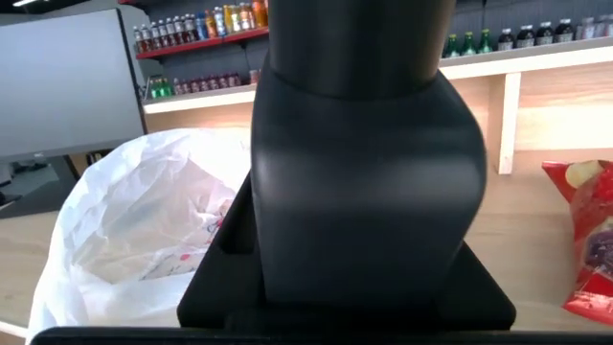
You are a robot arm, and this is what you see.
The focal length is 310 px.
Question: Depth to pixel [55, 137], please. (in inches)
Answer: Estimated at 27.8 in.

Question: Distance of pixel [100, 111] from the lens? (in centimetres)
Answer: 67.7 cm from the camera.

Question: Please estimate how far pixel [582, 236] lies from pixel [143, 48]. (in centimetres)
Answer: They're about 271.4 cm apart.

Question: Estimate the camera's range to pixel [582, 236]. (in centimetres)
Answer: That's 29.2 cm.

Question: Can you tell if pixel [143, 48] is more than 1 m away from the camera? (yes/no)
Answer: Yes.

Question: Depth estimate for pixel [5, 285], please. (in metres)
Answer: About 0.451 m.

